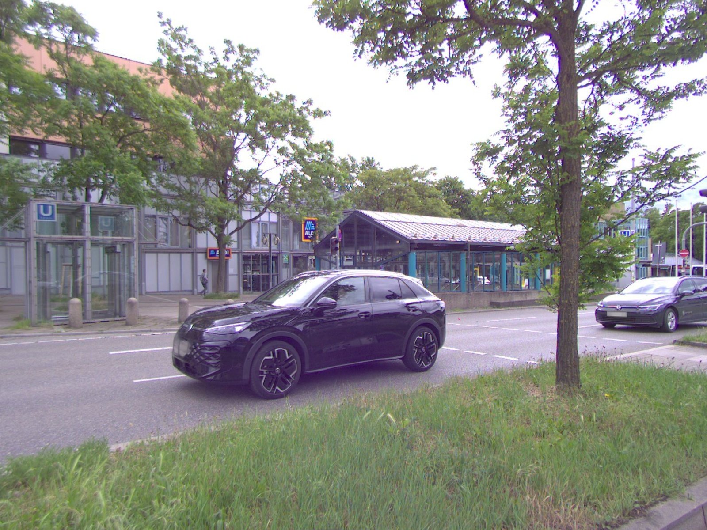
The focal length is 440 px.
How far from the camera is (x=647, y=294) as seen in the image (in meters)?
12.6

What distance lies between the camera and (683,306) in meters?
12.6

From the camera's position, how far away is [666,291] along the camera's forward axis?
12.6 meters

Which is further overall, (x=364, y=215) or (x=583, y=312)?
(x=364, y=215)

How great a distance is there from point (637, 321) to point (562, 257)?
1162 cm

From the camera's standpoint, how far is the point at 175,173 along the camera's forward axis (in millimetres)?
28162

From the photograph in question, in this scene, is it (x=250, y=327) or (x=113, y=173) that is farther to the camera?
(x=113, y=173)

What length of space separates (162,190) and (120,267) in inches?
562

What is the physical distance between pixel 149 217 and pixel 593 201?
27.5 metres

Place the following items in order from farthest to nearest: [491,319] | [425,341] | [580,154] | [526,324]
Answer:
[491,319], [526,324], [425,341], [580,154]

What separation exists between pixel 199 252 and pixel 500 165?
27424mm

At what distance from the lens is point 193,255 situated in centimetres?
2888

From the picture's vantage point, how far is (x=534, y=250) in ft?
16.1

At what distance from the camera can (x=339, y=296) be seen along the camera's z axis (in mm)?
5929

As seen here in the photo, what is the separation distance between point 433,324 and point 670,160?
3.88 meters

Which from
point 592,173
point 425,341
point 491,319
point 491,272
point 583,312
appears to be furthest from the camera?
point 491,272

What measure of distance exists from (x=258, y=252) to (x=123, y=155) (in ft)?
56.8

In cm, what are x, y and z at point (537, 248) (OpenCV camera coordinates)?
(197, -17, 480)

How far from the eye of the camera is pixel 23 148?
2793 centimetres

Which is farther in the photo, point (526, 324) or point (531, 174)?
point (526, 324)

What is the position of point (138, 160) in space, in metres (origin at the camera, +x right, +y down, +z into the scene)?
(-9.14, -4.28, 17.98)

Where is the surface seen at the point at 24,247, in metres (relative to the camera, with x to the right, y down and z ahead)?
(-9.65, -0.50, 12.22)

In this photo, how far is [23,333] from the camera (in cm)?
1069
